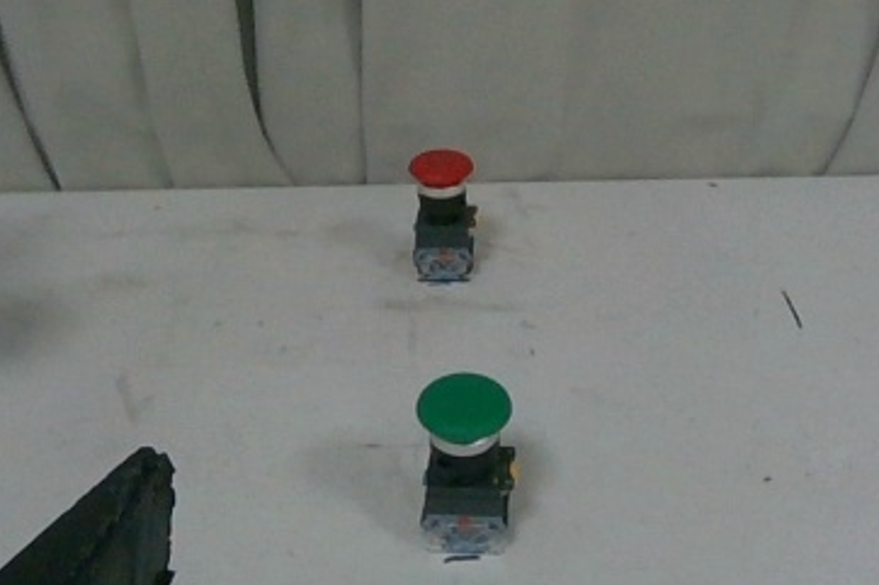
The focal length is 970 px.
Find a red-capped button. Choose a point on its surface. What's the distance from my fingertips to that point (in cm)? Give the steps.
Where the fingertips would meet: pixel (526, 452), depth ≈ 10.0 cm
Red-capped button: pixel (435, 168), depth ≈ 56.9 cm
Ahead = object depth - fingertip depth = 56.9 - 10.0 = 46.9 cm
Right of the fingertips ≈ -1.7 cm
Down from the fingertips ≈ -6.2 cm
Total distance = √(ahead² + right² + down²) = √(46.9² + (-1.7)² + (-6.2)²) = 47.3 cm
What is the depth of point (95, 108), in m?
0.664
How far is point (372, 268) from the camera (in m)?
0.616
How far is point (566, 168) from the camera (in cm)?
70.1
